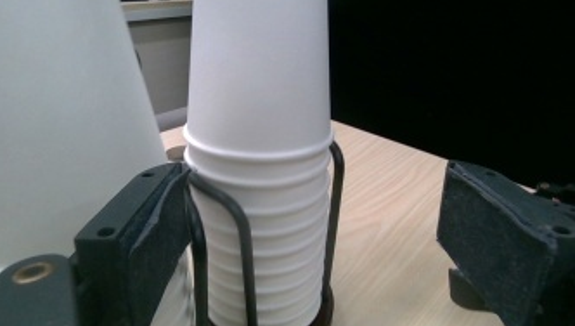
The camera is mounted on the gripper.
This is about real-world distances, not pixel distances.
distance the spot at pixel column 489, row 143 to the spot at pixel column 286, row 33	1.108 metres
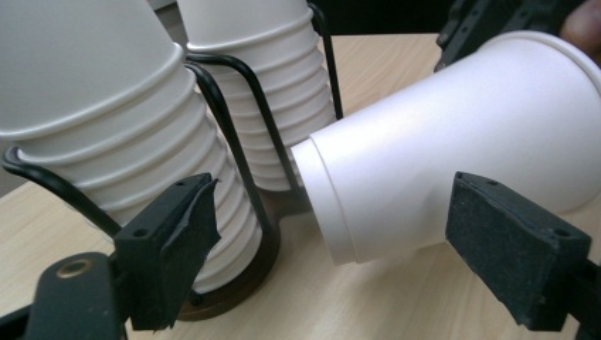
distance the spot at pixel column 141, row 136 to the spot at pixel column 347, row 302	0.145 metres
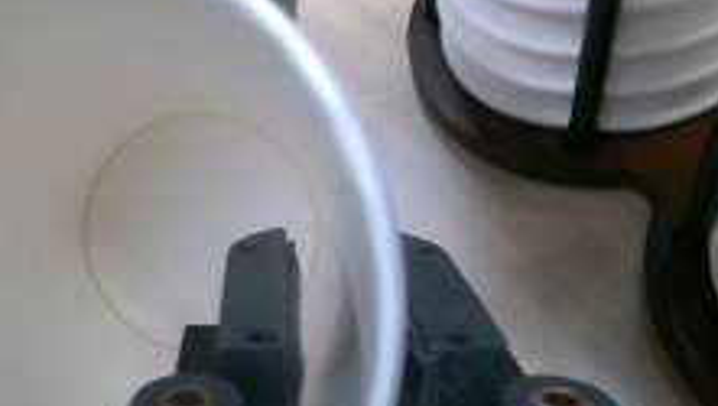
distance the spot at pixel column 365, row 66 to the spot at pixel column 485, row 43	0.059 metres
